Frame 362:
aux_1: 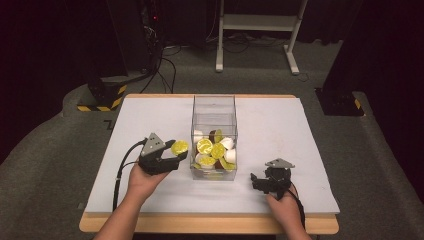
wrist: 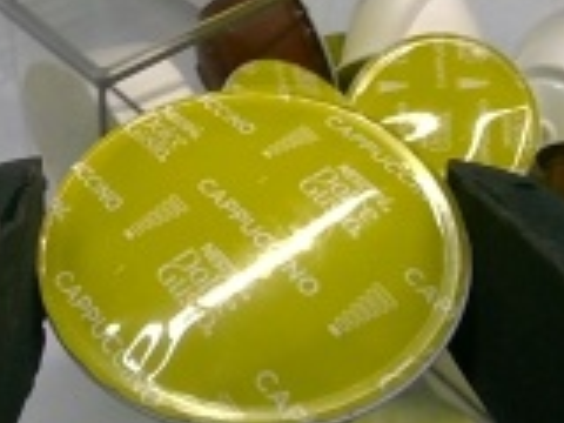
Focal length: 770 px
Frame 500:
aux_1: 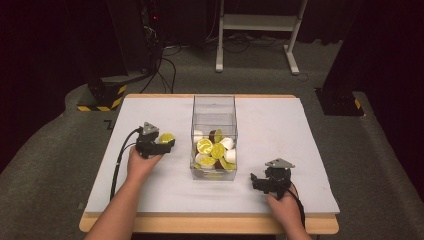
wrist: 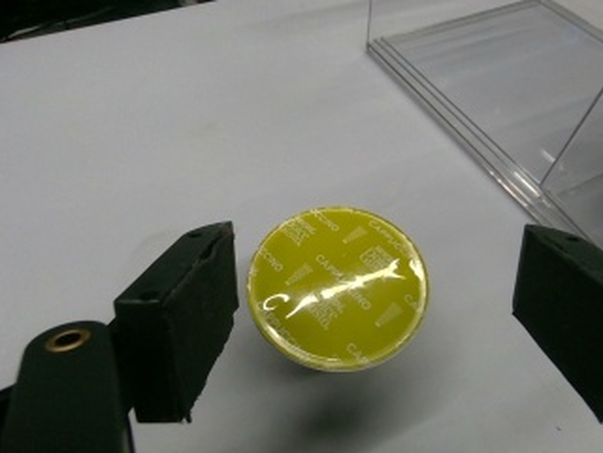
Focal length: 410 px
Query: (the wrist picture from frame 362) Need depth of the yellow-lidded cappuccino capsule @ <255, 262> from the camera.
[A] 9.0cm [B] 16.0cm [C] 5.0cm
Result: A
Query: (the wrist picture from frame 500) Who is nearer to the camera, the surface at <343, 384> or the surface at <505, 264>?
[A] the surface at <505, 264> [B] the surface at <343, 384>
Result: B
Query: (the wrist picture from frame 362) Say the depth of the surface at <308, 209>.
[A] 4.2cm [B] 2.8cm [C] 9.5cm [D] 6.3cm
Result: C
